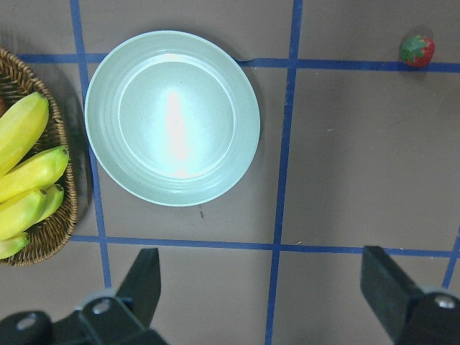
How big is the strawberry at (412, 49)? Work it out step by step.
Physical size ≈ 3.2 cm
Edges: (401, 47), (433, 55)
Size in the image = √((433 - 401)² + (55 - 47)²) = 33 px
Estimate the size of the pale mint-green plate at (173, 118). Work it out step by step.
Physical size ≈ 19.5 cm
Edges: (92, 78), (252, 158)
Size in the image = √((252 - 92)² + (158 - 78)²) = 179 px
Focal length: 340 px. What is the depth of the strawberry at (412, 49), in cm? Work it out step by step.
Depth = focal length · physical size / size in the image = 340 · 3.2 / 33 = 33.0 cm
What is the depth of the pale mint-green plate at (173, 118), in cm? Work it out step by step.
Depth = focal length · physical size / size in the image = 340 · 19.5 / 179 = 37.0 cm
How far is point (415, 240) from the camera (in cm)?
44.4
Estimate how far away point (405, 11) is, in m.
0.350
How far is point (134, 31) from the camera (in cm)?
36.7
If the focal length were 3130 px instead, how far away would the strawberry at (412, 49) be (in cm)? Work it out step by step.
Depth = focal length · physical size / size in the image = 3130 · 3.2 / 33 = 303.5 cm
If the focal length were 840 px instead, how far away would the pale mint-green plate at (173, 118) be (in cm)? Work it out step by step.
Depth = focal length · physical size / size in the image = 840 · 19.5 / 179 = 91.5 cm
